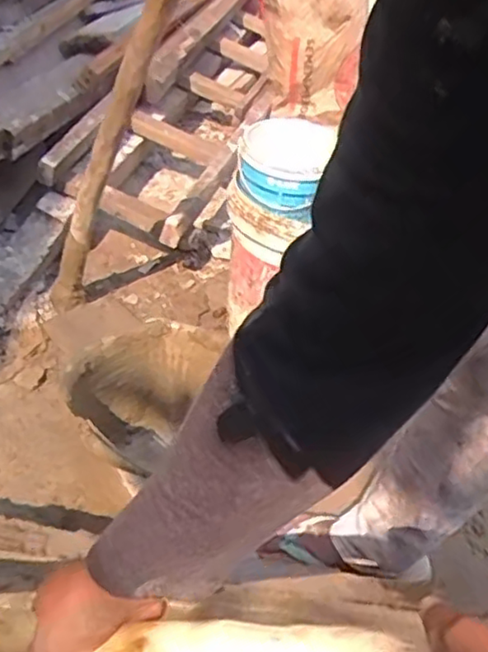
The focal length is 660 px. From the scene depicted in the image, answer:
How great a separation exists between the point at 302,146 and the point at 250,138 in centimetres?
9.0

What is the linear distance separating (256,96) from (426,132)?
178.1 cm

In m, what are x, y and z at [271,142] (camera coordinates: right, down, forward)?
(0.047, -0.310, 1.103)

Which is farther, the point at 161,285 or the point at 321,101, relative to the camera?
the point at 321,101

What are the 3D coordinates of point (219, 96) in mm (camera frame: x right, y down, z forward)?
(-84, -791, 2241)

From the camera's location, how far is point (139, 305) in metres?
1.439

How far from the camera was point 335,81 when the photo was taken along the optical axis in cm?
183.5

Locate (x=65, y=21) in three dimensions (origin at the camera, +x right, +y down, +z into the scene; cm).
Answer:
(-52.6, -89.8, 189.9)

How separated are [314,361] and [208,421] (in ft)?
0.277

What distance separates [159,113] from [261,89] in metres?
0.327

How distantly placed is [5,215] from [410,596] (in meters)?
1.220

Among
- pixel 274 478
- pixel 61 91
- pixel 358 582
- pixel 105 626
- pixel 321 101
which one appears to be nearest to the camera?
pixel 274 478

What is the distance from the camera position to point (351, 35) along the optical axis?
1819 millimetres

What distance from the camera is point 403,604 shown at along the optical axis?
80.3cm

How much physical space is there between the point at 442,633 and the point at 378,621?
449mm

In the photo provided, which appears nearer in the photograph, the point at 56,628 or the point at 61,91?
the point at 56,628

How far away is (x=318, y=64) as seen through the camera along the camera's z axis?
5.958ft

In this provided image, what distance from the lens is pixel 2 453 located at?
3.564 feet

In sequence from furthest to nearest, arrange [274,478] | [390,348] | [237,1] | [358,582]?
1. [237,1]
2. [358,582]
3. [274,478]
4. [390,348]

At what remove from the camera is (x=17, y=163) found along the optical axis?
1486mm

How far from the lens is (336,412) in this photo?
0.347 m

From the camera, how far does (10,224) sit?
1.586m

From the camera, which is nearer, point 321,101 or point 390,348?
point 390,348
